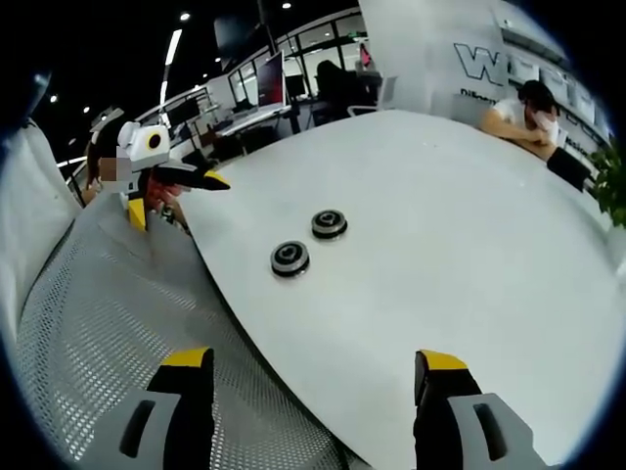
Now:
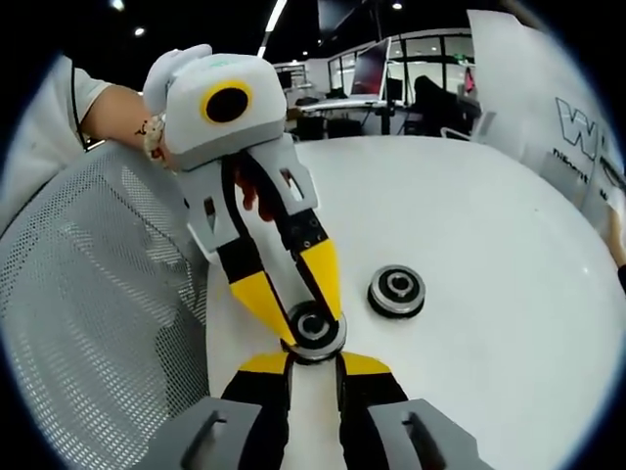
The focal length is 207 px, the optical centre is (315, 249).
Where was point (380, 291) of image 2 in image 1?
[317, 225]
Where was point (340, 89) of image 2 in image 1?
[245, 100]
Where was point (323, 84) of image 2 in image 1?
[228, 101]
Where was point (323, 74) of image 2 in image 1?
[226, 91]
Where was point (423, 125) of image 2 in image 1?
[330, 111]
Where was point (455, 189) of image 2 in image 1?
[358, 155]
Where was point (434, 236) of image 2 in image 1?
[346, 190]
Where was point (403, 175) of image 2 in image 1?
[316, 160]
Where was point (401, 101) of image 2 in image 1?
[305, 94]
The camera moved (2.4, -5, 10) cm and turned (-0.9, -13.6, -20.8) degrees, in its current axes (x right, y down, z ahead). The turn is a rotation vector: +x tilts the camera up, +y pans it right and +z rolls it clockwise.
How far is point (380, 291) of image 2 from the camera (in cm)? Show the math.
Match in image 1: (317, 225)
Lens distortion: small
Corrected for the turn = (317, 225) rotated by (0.9, 13.6, 20.8) degrees = (376, 232)
Disparity in y = 232 - 291 = -59 px
Pixels from centre = 232 - 249 = -17 px
Depth = (focal length * move down - pixels from centre * move ahead) / disparity = (207 * (-5) - (-17) * 10) / (-59) = (-1035 - (-170)) / (-59) = -865 / (-59) = 14.7 cm
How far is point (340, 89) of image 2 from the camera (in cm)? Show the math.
Match in image 1: (245, 100)
Lens distortion: too large to triangulate
Estimated depth ≈ 356.3 cm
